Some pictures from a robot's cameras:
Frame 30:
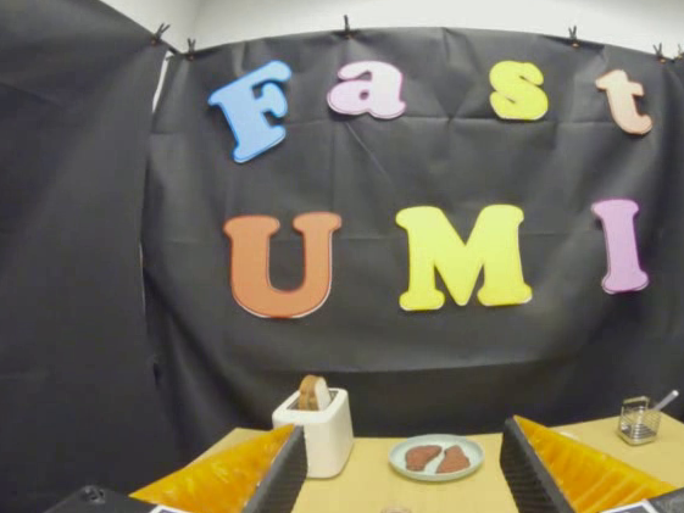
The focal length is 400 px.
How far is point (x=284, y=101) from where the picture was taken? Approx. 1.148 meters.
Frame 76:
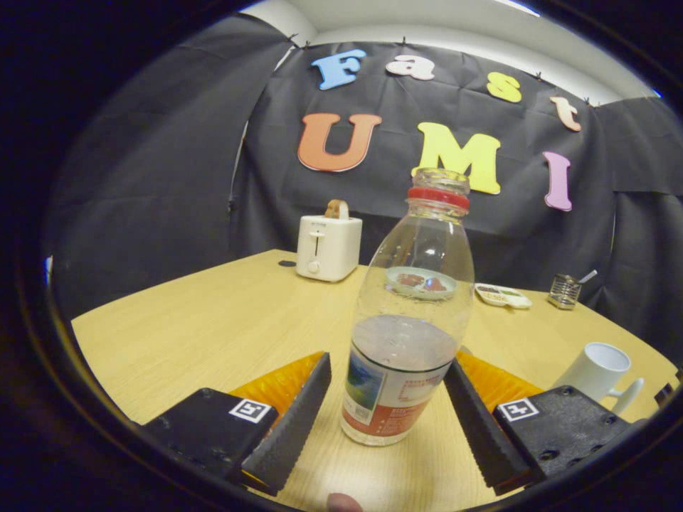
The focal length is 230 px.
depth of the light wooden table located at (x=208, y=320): Approx. 0.298 meters.
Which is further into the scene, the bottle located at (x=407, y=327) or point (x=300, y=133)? Point (x=300, y=133).
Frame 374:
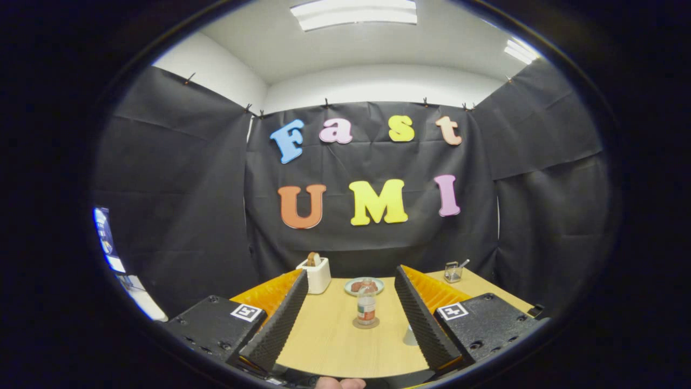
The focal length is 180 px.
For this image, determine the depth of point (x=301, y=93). Approx. 1.496 meters.
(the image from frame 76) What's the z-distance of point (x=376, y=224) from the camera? Approx. 0.771 meters.
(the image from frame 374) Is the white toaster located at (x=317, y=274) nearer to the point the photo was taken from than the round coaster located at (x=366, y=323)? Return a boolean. False
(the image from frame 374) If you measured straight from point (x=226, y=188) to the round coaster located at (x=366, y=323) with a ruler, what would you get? Approx. 1.134 meters.
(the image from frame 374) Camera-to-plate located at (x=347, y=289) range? Approx. 0.753 meters.
